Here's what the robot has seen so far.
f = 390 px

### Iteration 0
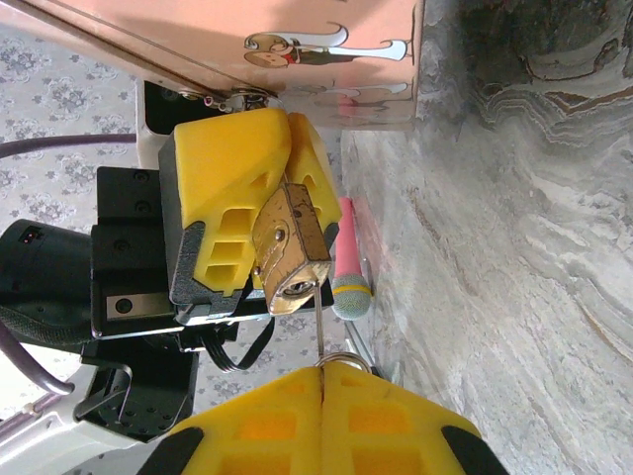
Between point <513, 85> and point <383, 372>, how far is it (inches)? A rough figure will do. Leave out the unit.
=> 14

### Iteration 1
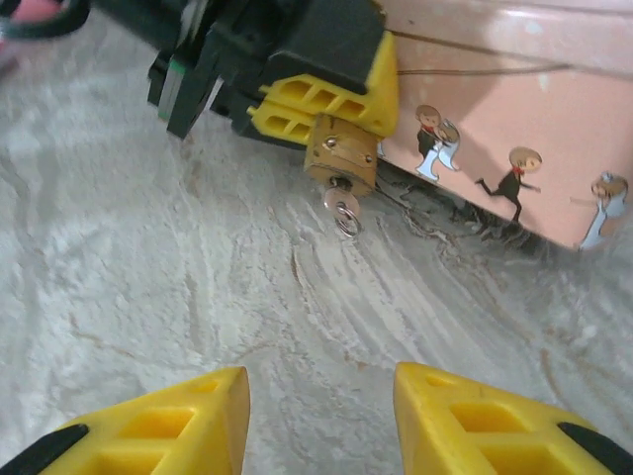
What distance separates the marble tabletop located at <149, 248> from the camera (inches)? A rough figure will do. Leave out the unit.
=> 9
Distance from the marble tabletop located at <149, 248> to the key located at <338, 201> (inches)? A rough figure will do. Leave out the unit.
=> 5
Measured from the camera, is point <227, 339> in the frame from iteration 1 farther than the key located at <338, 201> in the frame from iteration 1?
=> Yes
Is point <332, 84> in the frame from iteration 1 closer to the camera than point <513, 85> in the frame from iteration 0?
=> Yes
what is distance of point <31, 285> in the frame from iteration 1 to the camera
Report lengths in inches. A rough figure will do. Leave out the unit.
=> 8
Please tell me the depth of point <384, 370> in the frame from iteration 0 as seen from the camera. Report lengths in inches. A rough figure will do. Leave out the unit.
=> 17
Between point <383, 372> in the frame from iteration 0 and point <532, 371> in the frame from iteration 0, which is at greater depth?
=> point <383, 372> in the frame from iteration 0
